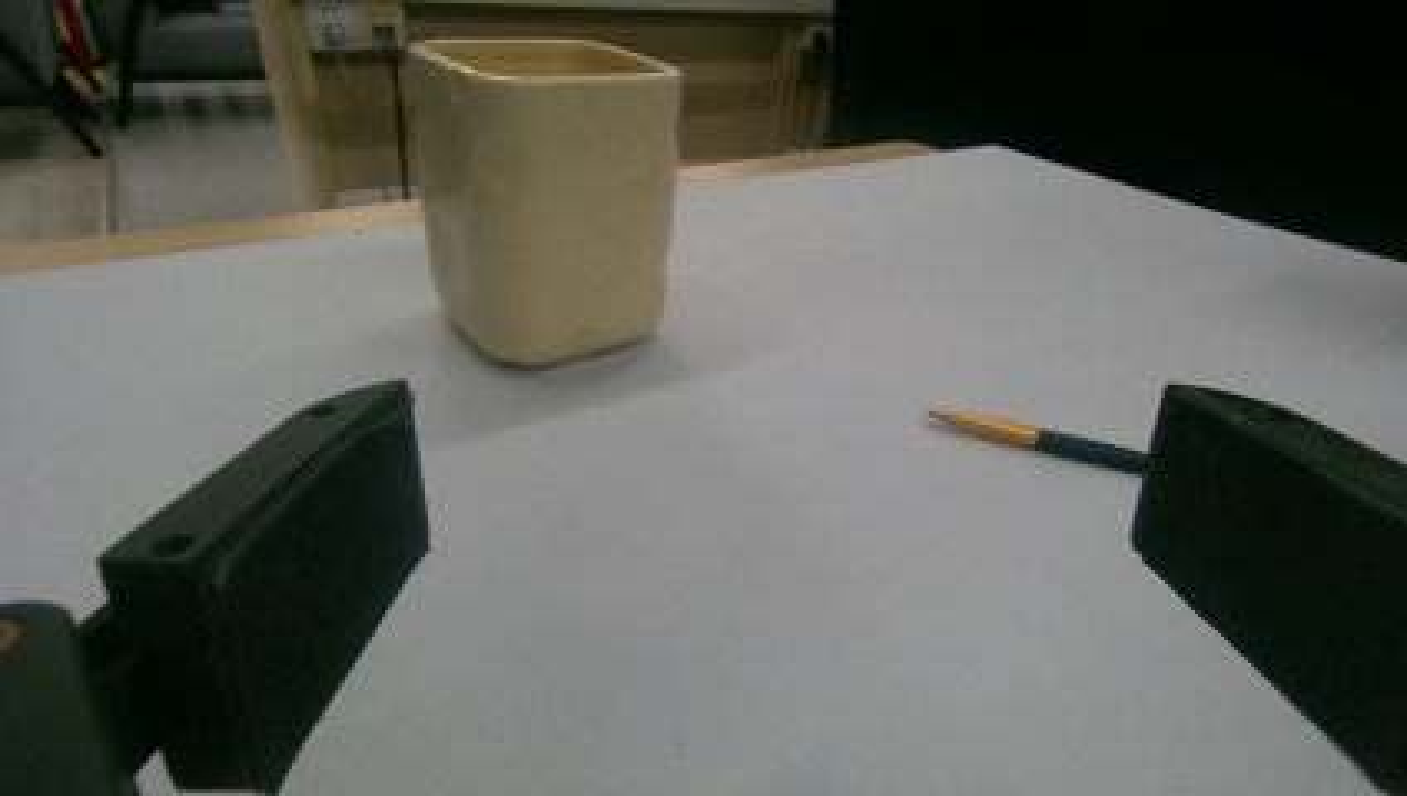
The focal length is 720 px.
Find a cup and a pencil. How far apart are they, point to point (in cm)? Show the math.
Cup: pixel (545, 114), depth ≈ 23.5 cm
Pencil: pixel (1076, 449), depth ≈ 27.0 cm
Difference in the image plane ≈ 22.2 cm
Depth difference = 27.0 - 23.5 = 3.5 cm
Straight-line distance = √(difference in the image plane² + depth difference²) = √(22.2² + 3.5²) = 22.5 cm
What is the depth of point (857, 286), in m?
0.396
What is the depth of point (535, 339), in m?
0.279
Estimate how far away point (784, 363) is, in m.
0.317
